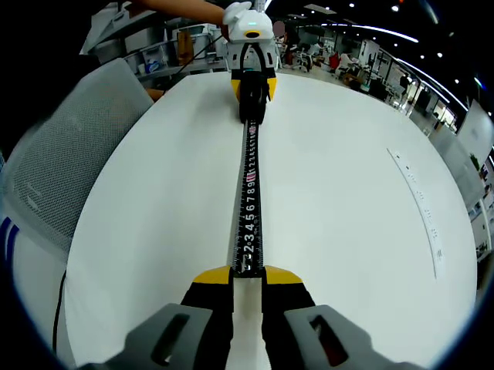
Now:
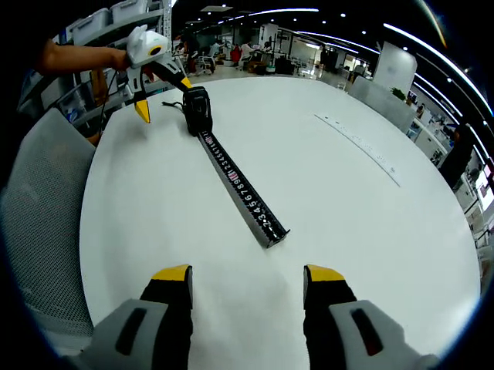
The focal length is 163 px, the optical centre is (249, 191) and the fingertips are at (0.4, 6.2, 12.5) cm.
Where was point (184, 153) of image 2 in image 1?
[226, 136]
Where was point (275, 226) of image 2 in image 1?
[256, 257]
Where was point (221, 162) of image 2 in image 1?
[249, 157]
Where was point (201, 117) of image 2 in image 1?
[253, 103]
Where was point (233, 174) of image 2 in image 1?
[252, 174]
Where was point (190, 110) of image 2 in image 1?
[243, 93]
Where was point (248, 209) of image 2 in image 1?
[239, 221]
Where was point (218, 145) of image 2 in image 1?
[256, 137]
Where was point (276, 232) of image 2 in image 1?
[253, 264]
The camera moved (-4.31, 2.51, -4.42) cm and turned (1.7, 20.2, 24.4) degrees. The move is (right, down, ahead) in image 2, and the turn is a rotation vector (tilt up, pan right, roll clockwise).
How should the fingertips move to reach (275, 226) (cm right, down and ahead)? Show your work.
Same point in image 1: (256, 257)
Lens distortion: small
Without the rotation = (256, 257) rotated by (-1.7, -20.2, -24.4) degrees = (228, 267)
Parallax in x = 228 - 275 = -47 px
Pixels from centre = 228 - 249 = -21 px
Depth = (focal length × move right - pixels from centre × move ahead) / parallax = (163 × (-4.31) - (-21) × (-4.42)) / (-47) = (-702.53 - 92.82) / (-47) = -795.35 / (-47) = 16.9 cm
Right of the camera ≈ 2.7 cm
Down from the camera ≈ 3.8 cm
Offset = (right, down, depth) - fingertips = (2.7, 3.8, 16.9) - (0.4, 6.2, 12.5) = (2.3, -2.4, 4.4) cm
Would the fingertips close on that exact spot? no
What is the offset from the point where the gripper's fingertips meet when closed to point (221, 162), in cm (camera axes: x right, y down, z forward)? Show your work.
Same point in image 1: (249, 157)
Lens distortion: small
Without the rotation = (249, 157) rotated by (-1.7, -20.2, -24.4) degrees = (176, 175)
Parallax in x = 176 - 221 = -45 px
Pixels from centre = 176 - 249 = -73 px
Depth = (focal length × move right - pixels from centre × move ahead) / parallax = (163 × (-4.31) - (-73) × (-4.42)) / (-45) = (-702.53 - 322.66) / (-45) = -1025.19 / (-45) = 22.8 cm
Right of the camera ≈ -4.1 cm
Down from the camera ≈ -4.1 cm
Offset = (right, down, depth) - fingertips = (-4.1, -4.1, 22.8) - (0.4, 6.2, 12.5) = (-4.5, -10.3, 10.3) cm
Would the fingertips close on that exact spot? no
